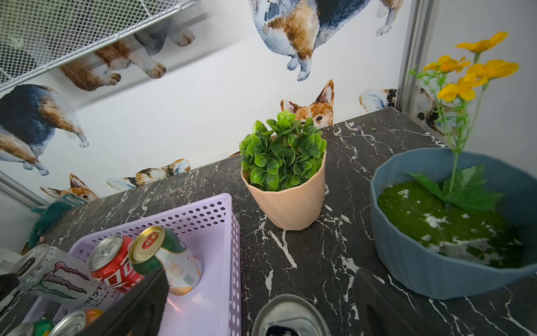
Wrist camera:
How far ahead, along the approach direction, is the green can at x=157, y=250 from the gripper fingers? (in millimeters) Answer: Approximately 126 millimeters.
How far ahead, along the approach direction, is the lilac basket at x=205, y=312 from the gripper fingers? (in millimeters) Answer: Approximately 109 millimeters.
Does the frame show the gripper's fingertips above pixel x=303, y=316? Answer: Yes.
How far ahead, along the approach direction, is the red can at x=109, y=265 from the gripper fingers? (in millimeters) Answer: Approximately 125 millimeters.
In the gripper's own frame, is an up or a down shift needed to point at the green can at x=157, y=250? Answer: Down.
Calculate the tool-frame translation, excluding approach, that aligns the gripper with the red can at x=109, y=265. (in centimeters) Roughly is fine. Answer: Left 22 centimeters, down 15 centimeters.
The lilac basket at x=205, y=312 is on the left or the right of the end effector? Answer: Left.
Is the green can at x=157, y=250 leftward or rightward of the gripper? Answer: Left.
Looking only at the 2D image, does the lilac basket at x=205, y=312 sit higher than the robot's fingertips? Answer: No.
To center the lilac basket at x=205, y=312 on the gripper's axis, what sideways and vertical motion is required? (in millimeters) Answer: Left 87 millimeters, down 231 millimeters.
